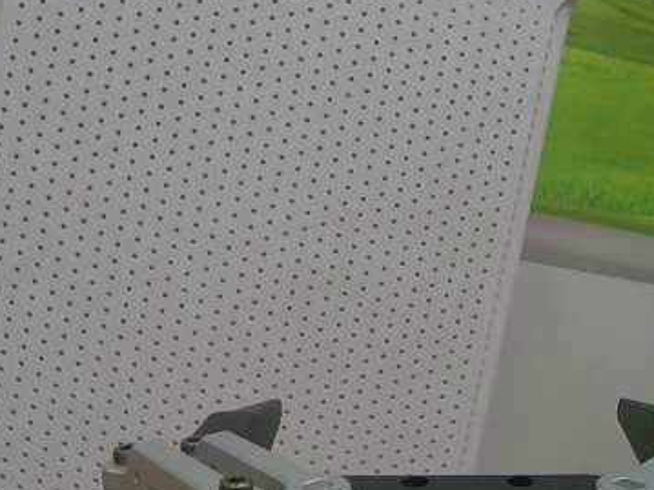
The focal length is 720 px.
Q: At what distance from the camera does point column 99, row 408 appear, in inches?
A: 28.2 inches
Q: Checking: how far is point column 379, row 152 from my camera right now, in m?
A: 0.701 meters
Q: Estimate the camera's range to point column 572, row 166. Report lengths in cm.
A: 118.7 centimeters
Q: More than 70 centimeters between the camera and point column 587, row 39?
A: yes
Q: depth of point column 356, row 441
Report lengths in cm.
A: 72.7 centimeters
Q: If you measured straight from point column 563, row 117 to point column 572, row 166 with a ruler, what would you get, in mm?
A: 86 millimeters
